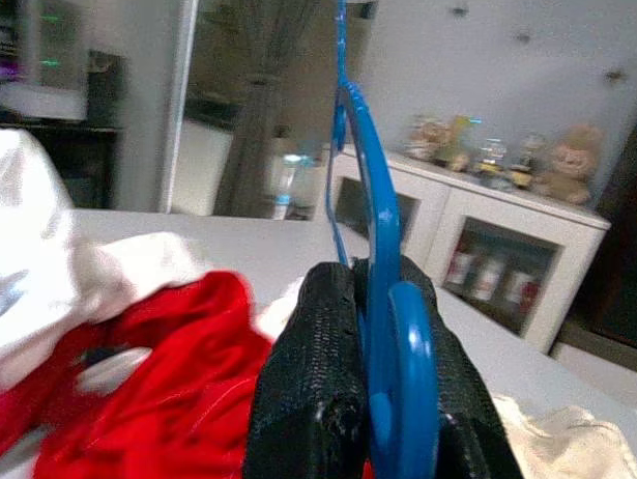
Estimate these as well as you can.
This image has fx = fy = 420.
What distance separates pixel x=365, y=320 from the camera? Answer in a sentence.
Looking through the camera, pixel x=365, y=320 is about 2.9in away.
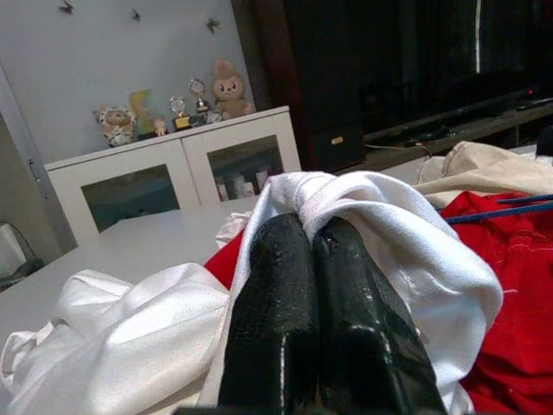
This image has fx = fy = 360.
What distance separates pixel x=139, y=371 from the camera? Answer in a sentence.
Looking through the camera, pixel x=139, y=371 is about 5.3in away.
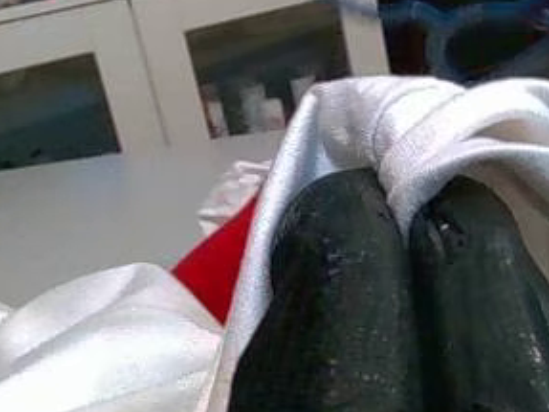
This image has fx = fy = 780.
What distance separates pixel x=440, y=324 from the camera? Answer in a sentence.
Looking through the camera, pixel x=440, y=324 is about 2.6in away.
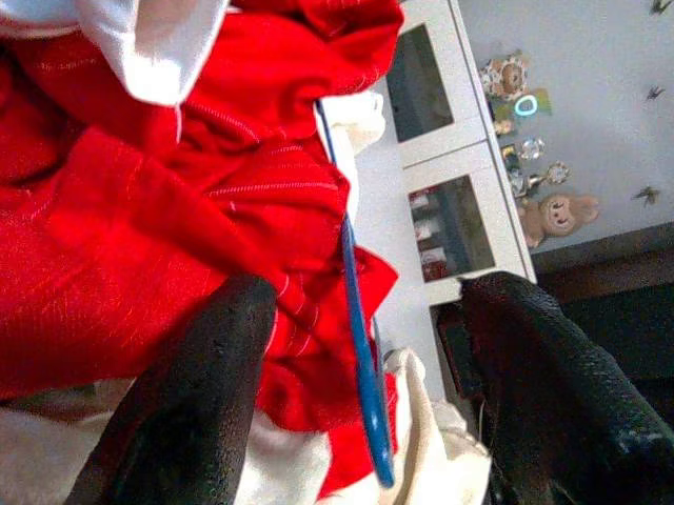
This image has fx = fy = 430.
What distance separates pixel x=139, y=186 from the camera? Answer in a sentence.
Looking through the camera, pixel x=139, y=186 is about 3.9in away.
